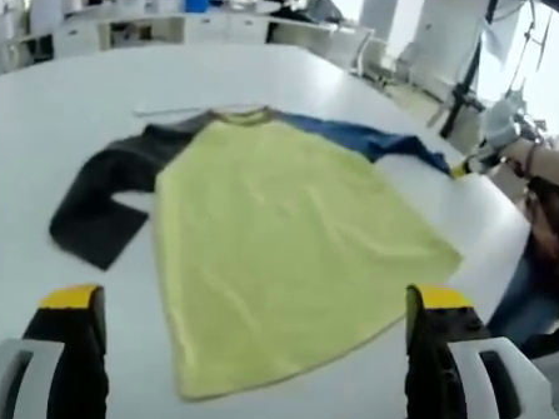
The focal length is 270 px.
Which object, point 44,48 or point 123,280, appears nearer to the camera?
point 123,280

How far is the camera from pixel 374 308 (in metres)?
0.250

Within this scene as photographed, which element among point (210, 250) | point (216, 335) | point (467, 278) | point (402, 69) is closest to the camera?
point (216, 335)

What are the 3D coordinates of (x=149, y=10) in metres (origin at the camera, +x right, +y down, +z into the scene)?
(-1.097, -1.692, 1.602)

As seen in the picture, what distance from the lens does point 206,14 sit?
1742mm

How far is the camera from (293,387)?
18.4cm

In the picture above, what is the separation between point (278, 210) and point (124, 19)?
223.0cm

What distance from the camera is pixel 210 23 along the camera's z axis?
1.815 m

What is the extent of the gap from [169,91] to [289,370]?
557mm

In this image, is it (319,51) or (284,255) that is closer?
(284,255)

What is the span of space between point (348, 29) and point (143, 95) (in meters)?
2.535

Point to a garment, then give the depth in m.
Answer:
(275, 239), 0.290 m

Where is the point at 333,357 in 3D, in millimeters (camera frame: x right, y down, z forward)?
(50, 133, 208)

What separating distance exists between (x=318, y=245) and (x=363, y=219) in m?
0.084

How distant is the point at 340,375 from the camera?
7.75 inches

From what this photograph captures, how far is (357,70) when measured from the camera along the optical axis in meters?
2.366

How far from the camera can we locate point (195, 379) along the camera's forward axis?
17.2 cm

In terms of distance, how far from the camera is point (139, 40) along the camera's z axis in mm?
3215
